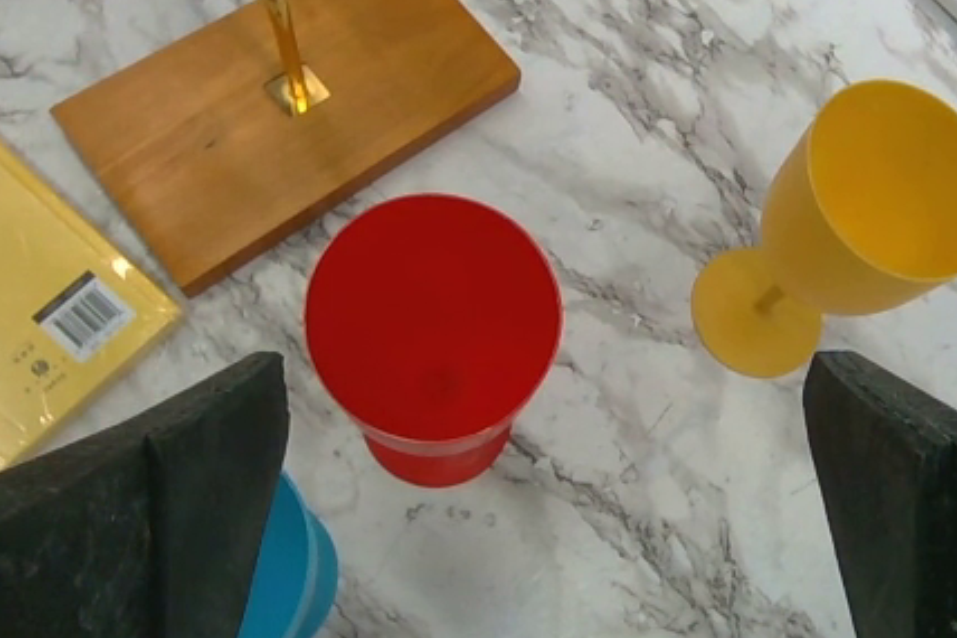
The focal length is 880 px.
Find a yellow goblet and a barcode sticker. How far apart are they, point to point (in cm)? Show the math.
Yellow goblet: at (884, 209), depth ≈ 38.5 cm
Barcode sticker: at (88, 312), depth ≈ 41.0 cm
Offset in the image plane ≈ 36.7 cm
Depth offset = 41.0 - 38.5 = 2.5 cm
Distance = √(offset in the image plane² + depth offset²) = √(36.7² + 2.5²) = 36.8 cm
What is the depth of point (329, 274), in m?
0.286
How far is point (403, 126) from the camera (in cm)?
46.8
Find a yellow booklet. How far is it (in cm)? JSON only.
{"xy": [5, 305], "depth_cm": 40.4}
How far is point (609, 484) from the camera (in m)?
0.438
